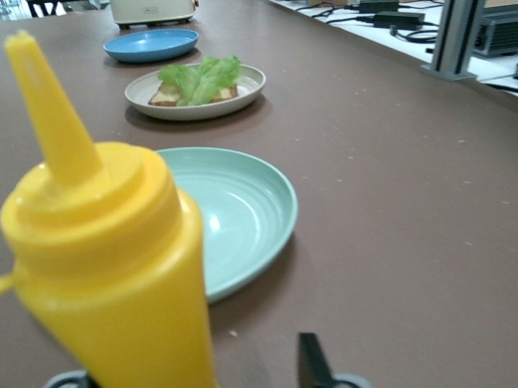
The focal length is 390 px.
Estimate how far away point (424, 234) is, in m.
0.29
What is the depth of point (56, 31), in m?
1.11
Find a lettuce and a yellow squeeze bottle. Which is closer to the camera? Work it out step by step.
Lettuce: pixel (199, 83), depth ≈ 51.3 cm
Yellow squeeze bottle: pixel (101, 231), depth ≈ 6.5 cm
Depths: 6.5 < 51.3
Answer: yellow squeeze bottle
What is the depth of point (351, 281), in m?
0.25
